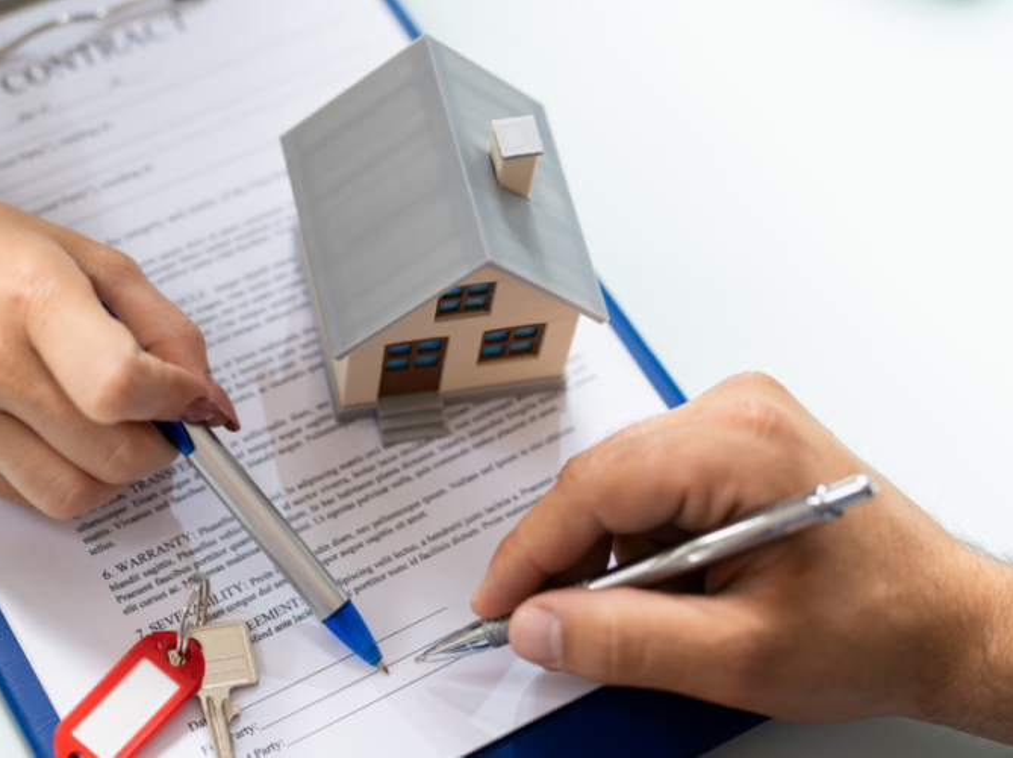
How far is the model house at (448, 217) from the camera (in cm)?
72.3
